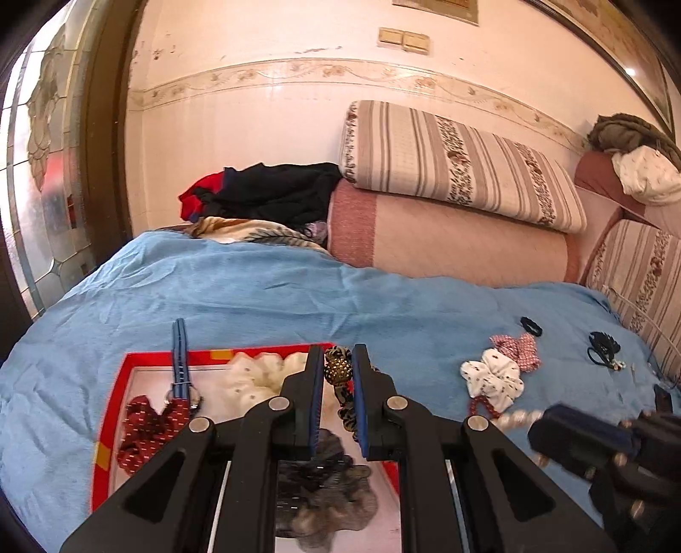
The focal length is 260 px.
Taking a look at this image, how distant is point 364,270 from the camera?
1.863ft

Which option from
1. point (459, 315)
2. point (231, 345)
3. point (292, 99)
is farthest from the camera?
point (292, 99)

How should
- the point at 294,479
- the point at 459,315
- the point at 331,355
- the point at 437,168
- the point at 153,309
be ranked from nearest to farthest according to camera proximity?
the point at 331,355
the point at 294,479
the point at 153,309
the point at 459,315
the point at 437,168

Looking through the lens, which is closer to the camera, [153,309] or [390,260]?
[153,309]

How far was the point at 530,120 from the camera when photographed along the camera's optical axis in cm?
63.1

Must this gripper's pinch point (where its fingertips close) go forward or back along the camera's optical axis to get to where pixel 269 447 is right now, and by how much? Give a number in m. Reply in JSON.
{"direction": "back", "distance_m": 0.071}

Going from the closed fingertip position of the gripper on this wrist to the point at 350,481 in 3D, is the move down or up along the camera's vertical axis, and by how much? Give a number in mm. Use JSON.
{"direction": "down", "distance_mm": 105}

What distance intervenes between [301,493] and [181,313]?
33.0cm

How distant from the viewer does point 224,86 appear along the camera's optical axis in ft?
2.16

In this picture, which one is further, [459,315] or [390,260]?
[390,260]

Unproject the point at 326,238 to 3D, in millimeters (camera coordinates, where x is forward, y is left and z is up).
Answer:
(656, 32, 118)

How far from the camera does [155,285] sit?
0.41 metres

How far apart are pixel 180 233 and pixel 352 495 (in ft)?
2.04

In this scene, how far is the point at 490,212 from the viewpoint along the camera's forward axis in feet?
1.86

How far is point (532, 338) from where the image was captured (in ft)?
1.06

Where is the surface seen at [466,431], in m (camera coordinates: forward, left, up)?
(0.062, -0.038, -0.043)

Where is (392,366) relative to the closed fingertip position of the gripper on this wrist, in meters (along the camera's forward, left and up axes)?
(0.190, -0.070, -0.071)

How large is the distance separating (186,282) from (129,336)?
17.0 centimetres

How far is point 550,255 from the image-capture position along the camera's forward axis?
578 millimetres

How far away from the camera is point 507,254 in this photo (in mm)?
583

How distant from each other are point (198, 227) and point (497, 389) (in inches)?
26.82

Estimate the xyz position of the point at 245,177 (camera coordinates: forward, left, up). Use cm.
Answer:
(67.8, 27.0, 31.2)

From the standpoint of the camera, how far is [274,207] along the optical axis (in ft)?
2.10

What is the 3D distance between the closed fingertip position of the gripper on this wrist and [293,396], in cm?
4.8

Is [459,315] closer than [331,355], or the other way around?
[331,355]

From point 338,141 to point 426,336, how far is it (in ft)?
2.20

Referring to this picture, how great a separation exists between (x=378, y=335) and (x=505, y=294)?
0.39 meters
